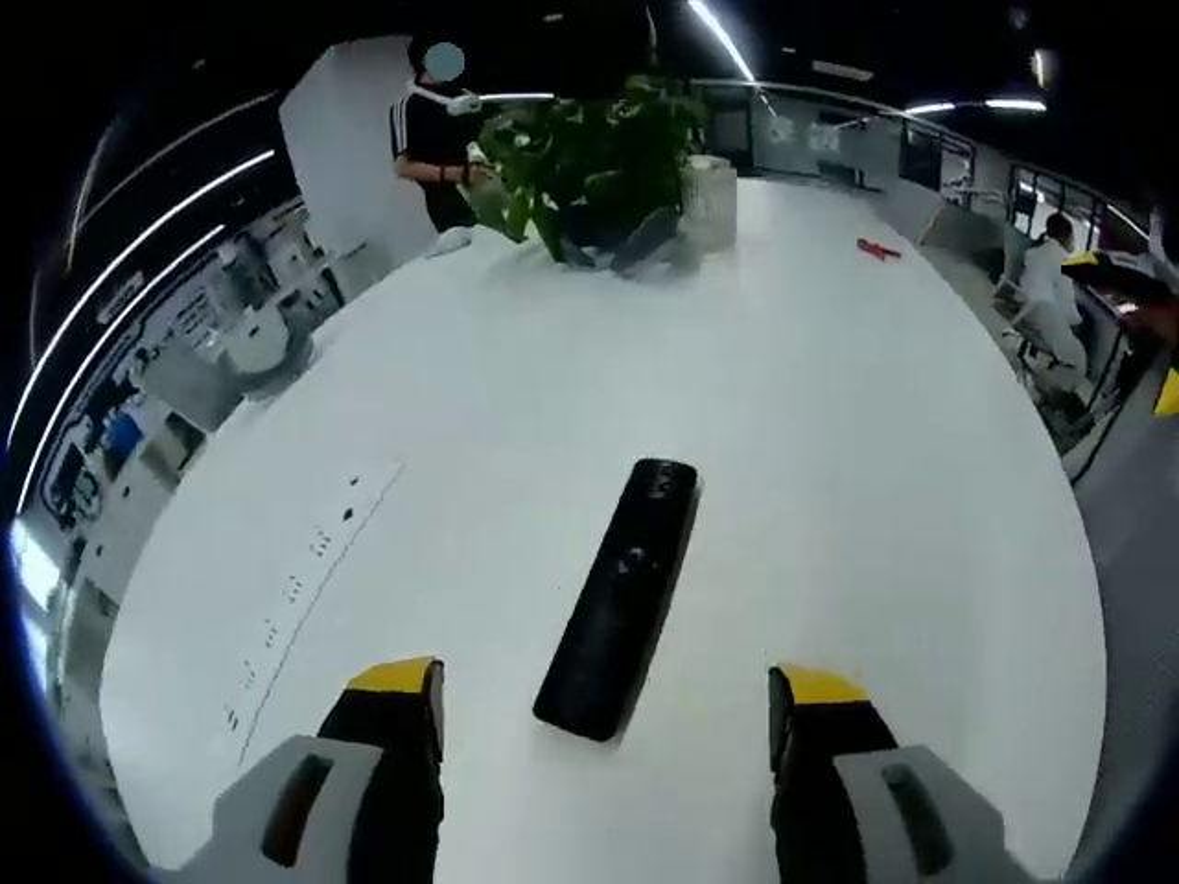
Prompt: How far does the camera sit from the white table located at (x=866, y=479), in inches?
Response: About 9 in.

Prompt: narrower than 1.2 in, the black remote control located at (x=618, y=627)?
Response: no

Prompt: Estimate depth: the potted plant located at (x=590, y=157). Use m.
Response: The potted plant located at (x=590, y=157) sits about 0.38 m away.

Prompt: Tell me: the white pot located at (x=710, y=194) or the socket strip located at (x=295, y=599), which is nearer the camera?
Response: The socket strip is closest.

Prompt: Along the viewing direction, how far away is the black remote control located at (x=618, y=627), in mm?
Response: 168 mm.

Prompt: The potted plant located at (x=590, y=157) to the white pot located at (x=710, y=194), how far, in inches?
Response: Close to 7 in.

